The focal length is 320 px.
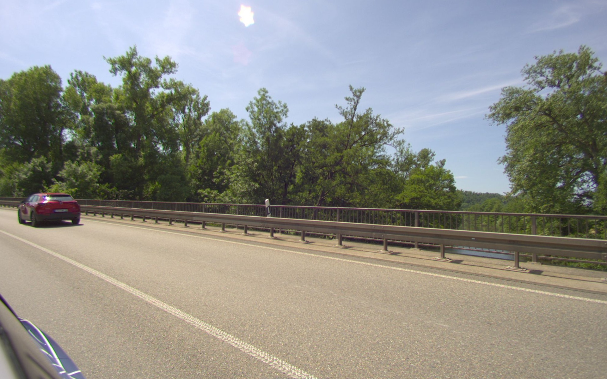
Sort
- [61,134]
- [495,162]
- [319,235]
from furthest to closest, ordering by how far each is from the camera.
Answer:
[495,162] → [61,134] → [319,235]

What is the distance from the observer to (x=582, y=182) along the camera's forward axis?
131ft

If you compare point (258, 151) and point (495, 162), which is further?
point (495, 162)

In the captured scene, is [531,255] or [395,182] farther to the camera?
[395,182]

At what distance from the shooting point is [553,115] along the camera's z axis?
46459 millimetres

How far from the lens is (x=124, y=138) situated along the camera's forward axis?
55917mm

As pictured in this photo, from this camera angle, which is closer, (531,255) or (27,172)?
(531,255)

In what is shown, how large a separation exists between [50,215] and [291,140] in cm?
2394

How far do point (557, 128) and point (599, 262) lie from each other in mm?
59084

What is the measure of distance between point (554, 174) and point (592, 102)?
12116mm

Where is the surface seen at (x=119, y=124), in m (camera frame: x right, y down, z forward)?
(-34.73, -12.04, 61.17)

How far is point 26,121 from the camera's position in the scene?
55847 millimetres

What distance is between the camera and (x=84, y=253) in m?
8.18

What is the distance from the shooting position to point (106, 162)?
53.9 metres

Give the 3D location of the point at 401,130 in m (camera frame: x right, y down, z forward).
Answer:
(8.36, -4.56, 25.58)

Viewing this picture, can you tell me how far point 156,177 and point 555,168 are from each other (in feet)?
198

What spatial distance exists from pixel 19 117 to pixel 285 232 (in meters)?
66.6

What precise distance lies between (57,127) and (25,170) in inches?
443

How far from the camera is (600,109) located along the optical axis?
39.0 m

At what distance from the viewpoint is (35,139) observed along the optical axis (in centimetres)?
5910

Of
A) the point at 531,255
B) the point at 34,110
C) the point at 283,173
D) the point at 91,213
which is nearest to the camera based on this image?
the point at 531,255

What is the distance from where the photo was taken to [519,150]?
50234mm

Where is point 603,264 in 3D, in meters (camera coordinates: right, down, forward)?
(5.52, 1.34, 5.72)
